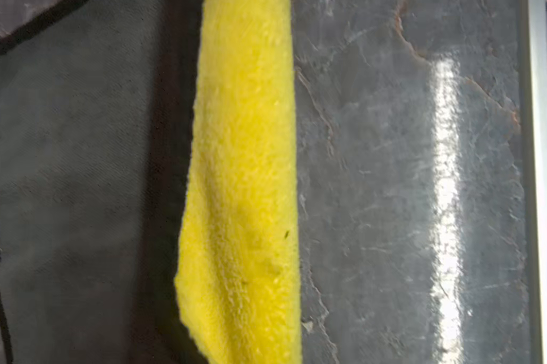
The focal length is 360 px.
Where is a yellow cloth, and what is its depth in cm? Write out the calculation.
Location: (237, 279)
Edges: (184, 215), (297, 212)
Apparent size = √((297 − 184)² + (215 − 212)²) = 113 px
Real size ≈ 3.3 cm
Depth = focal length × real size / apparent size = 360 × 3.3 / 113 = 10.5 cm
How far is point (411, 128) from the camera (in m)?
0.20
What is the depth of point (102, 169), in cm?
22.2
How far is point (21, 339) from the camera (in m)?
0.23
